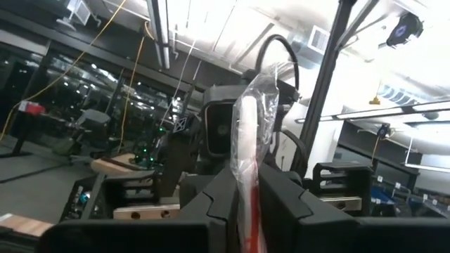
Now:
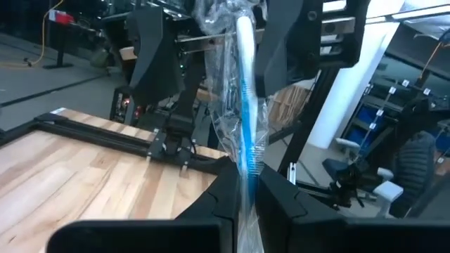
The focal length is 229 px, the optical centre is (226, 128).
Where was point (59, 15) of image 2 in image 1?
[30, 106]
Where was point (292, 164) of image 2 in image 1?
out of view
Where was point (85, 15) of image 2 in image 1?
[57, 104]
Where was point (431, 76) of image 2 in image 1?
[379, 164]
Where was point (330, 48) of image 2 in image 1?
hidden
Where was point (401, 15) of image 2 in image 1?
[343, 116]
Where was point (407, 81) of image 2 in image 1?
hidden
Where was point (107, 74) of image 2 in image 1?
[70, 164]
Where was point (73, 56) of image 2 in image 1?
[34, 144]
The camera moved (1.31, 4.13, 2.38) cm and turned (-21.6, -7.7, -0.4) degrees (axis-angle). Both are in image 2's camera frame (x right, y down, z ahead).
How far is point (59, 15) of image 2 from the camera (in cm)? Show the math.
Match in image 1: (30, 106)
Lens distortion: small
Without the rotation = (30, 106) rotated by (21.6, 7.7, 0.4) degrees = (61, 17)
Disparity in x = 61 - 59 = 2 px, too small to triangulate
Depth ≈ 363.1 cm
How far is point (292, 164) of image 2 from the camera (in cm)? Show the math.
Match in image 1: out of view, so can't triangulate
Depth ≈ 70.9 cm
